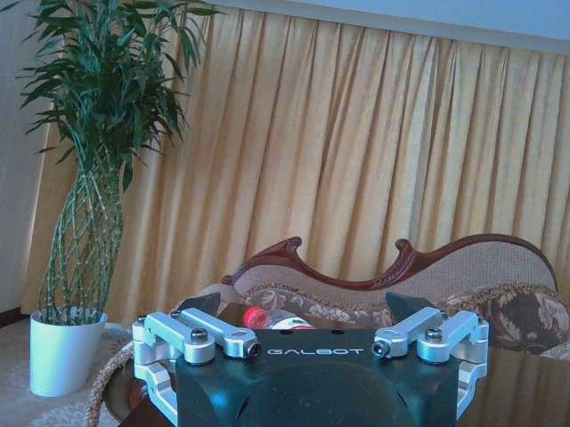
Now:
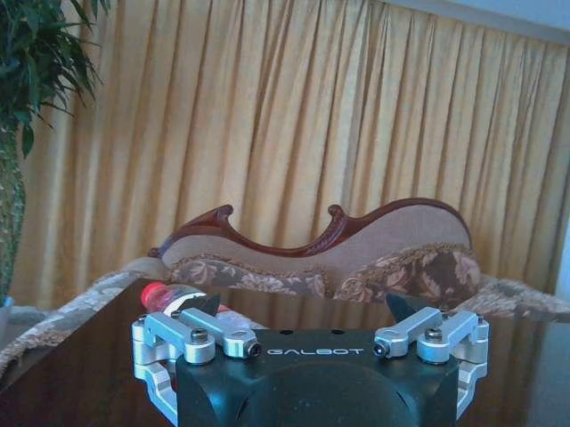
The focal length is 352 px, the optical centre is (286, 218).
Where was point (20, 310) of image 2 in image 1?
[109, 326]
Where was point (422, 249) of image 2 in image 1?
[499, 288]
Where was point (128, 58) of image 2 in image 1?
[211, 103]
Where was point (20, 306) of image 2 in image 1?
[110, 322]
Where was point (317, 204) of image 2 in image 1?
[384, 238]
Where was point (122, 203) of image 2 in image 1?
[199, 232]
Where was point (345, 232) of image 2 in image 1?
[413, 267]
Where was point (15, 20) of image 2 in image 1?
[128, 79]
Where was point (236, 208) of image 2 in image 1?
[304, 240]
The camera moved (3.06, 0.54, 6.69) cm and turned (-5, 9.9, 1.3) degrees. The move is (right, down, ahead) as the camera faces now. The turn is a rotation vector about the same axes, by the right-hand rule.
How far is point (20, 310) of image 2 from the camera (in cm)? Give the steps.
In image 1: (109, 326)
Lens distortion: small
Corrected for the turn = (109, 326) rotated by (5, -9.9, -1.3) degrees = (33, 308)
Disparity in x = 33 - 20 = 13 px
Pixels from centre = 33 - 286 = -253 px
Depth = (focal length × move right - pixels from centre × move ahead) / disparity = (352 × 3.06 - (-253) × 6.69) / 13 = (1077.12 - (-1692.57)) / 13 = 2769.69 / 13 = 213.1 cm
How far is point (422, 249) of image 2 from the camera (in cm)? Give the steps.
In image 1: (499, 288)
Lens distortion: small
Corrected for the turn = (499, 288) rotated by (5, -9.9, -1.3) degrees = (422, 248)
Disparity in y = 248 - 249 = -1 px, too small to triangulate
Estimated depth ≈ 164.0 cm
